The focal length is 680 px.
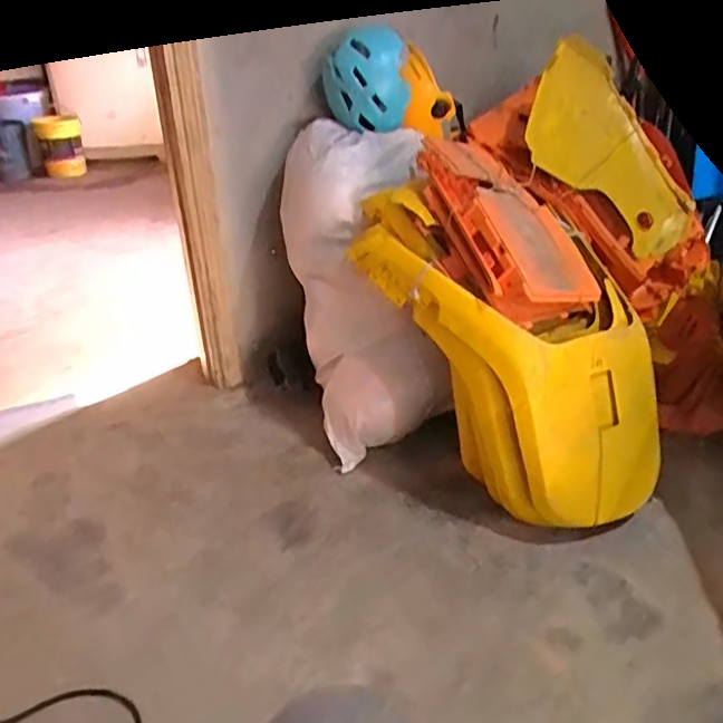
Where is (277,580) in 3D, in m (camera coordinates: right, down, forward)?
(-0.154, 0.400, 1.248)

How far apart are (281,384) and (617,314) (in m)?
0.86

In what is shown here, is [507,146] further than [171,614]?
Yes

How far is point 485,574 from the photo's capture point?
1215 mm

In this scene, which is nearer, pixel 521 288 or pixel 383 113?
pixel 521 288

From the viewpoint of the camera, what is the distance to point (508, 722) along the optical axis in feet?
3.28

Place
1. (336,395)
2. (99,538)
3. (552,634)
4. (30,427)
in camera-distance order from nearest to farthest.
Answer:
(552,634) < (99,538) < (336,395) < (30,427)

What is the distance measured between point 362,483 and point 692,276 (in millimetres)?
1021

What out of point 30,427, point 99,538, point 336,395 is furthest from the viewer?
point 30,427

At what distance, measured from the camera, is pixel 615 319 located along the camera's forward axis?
1301mm

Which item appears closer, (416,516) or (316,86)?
(416,516)

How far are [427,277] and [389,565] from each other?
0.55 meters

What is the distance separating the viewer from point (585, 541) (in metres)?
1.29

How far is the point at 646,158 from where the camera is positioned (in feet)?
5.46

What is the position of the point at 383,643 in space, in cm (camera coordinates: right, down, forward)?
(3.6, 46.6, 113.0)

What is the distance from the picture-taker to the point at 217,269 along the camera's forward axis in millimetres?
1965

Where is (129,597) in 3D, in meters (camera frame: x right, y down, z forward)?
(-0.426, 0.435, 1.259)

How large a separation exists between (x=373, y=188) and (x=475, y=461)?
72.4 centimetres

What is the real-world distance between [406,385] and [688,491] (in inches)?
25.02

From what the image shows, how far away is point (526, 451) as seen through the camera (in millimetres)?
1221

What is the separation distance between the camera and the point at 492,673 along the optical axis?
3.481 feet

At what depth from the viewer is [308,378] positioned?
178.5cm

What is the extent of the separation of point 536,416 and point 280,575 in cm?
54.8
